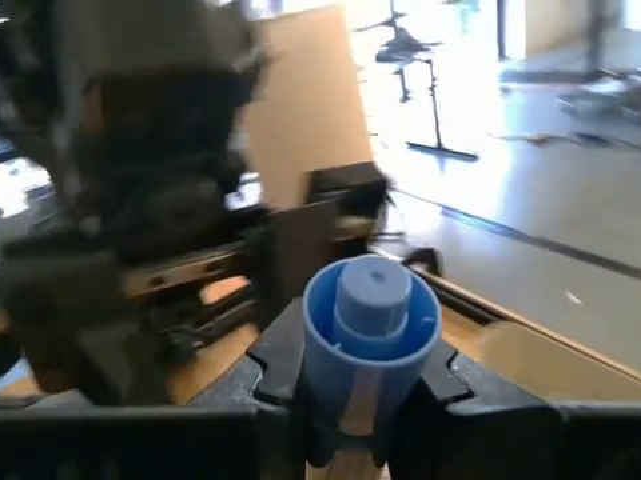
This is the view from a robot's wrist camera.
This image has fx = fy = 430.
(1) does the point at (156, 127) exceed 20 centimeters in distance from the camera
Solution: No
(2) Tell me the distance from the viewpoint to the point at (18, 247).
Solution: Close to 12.1 centimeters.
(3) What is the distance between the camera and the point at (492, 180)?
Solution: Close to 286.6 centimeters.
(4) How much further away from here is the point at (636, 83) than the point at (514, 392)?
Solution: By about 309.2 centimeters.
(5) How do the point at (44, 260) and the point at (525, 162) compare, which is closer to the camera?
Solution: The point at (44, 260) is closer to the camera.
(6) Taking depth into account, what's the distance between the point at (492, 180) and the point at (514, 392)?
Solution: Just about 303.5 centimeters.
